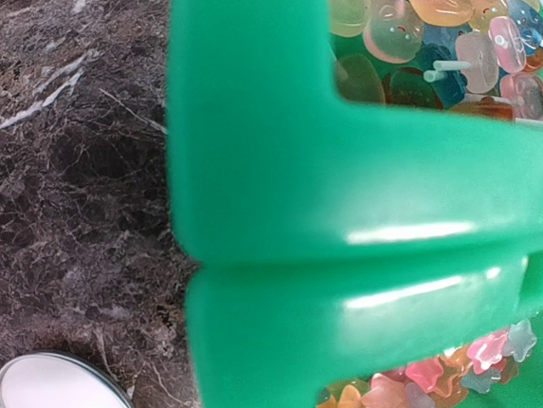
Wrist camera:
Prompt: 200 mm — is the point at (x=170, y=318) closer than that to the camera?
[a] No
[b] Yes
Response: [b]

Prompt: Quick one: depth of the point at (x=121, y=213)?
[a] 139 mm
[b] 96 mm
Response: [a]

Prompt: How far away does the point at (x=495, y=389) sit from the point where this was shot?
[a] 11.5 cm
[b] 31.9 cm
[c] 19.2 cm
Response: [a]

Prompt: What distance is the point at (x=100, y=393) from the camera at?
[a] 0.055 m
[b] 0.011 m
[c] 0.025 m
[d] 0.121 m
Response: [d]

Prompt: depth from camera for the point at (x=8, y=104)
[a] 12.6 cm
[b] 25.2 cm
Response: [a]

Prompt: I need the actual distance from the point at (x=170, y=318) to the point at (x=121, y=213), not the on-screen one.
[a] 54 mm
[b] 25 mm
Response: [a]

